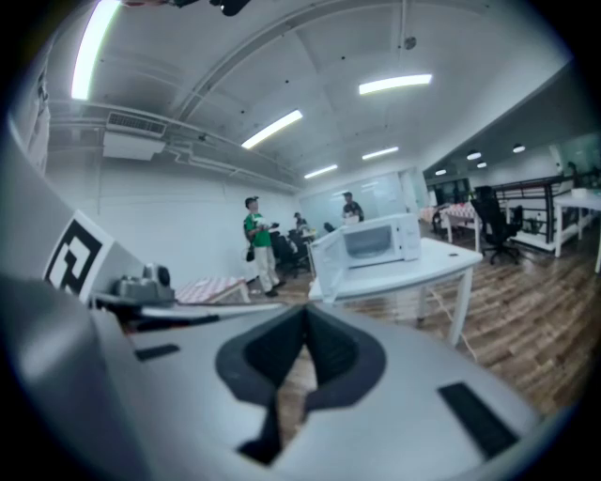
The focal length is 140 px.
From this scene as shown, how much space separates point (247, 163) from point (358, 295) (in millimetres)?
4315

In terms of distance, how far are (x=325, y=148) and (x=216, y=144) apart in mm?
3673

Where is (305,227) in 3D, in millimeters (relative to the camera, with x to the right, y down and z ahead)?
(28, -263, 4542)

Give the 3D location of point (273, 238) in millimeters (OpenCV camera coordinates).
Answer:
(-817, 58, 3653)

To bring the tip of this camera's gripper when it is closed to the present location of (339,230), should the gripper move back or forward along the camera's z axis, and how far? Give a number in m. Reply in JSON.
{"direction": "forward", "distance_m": 0.672}

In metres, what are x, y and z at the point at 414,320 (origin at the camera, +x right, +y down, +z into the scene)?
(1.034, 0.801, 1.012)

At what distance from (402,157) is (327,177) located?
10.343 feet

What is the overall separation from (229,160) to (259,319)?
4.092 m

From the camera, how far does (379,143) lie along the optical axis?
4454mm

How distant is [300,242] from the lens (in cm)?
401.9

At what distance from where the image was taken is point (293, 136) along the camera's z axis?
3719 millimetres

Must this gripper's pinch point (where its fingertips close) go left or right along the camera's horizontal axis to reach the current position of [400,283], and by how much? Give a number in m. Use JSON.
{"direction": "right", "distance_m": 0.425}

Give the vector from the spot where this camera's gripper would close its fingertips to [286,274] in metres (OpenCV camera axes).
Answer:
(-0.440, 0.918, 3.327)

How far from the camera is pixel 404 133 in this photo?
396.4 cm

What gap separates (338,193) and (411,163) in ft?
10.448

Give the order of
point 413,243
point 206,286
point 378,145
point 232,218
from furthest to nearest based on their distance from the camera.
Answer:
point 378,145 > point 232,218 > point 206,286 > point 413,243

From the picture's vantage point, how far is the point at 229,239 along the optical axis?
3.128 meters

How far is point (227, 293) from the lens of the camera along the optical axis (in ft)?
3.421

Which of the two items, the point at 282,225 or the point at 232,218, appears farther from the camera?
the point at 282,225

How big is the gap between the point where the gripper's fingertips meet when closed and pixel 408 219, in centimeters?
78.0

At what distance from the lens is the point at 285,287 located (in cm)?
266.2

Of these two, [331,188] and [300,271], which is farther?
[331,188]

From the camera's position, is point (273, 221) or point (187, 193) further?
point (273, 221)

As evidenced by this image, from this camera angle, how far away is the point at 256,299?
7.825 ft

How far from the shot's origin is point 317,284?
749mm

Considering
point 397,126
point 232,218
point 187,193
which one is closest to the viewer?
point 187,193

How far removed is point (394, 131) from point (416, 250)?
5.754m
